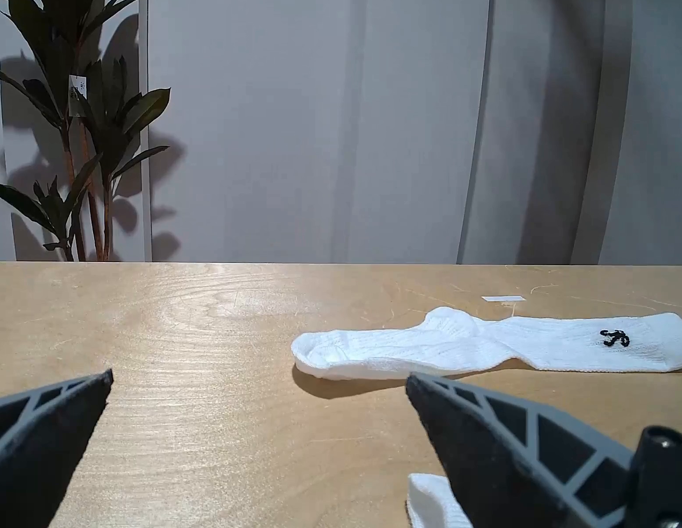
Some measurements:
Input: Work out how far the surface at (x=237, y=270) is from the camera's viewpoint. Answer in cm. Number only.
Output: 44.1
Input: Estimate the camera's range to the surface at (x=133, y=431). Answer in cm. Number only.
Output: 20.0
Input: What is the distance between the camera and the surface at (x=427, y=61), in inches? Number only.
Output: 63.2
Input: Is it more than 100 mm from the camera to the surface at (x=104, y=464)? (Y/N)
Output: Y
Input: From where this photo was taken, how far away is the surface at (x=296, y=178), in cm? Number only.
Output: 178.2
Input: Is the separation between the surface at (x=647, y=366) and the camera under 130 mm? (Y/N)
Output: N
